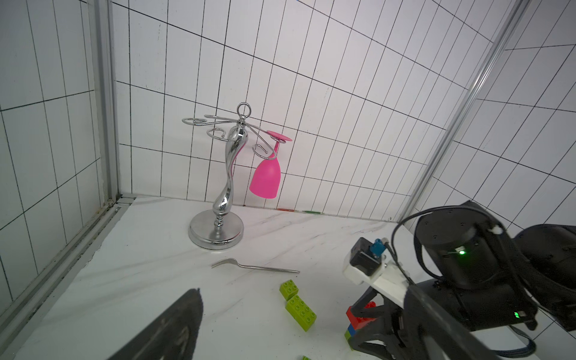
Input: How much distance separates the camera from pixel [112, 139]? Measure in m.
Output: 0.554 m
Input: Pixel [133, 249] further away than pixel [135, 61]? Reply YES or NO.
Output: NO
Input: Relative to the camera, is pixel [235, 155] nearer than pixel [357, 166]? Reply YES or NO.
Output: YES
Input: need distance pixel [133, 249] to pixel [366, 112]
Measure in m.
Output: 0.778 m
